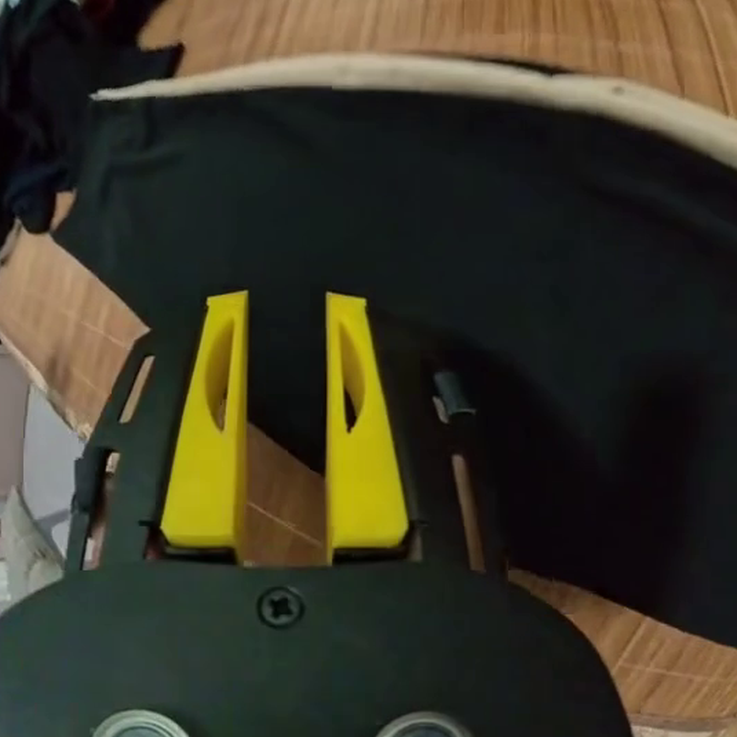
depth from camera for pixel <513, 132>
Close to 206 millimetres.
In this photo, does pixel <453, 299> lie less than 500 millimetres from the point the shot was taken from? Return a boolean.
True
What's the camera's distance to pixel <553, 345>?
Looks like 203 millimetres.
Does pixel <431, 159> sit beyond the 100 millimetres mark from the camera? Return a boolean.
True
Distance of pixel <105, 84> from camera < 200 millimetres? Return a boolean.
False
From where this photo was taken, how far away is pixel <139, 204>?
It's about 357 millimetres away.
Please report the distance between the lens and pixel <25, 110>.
About 375 millimetres.
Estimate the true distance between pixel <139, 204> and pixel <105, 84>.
About 292 millimetres apart.
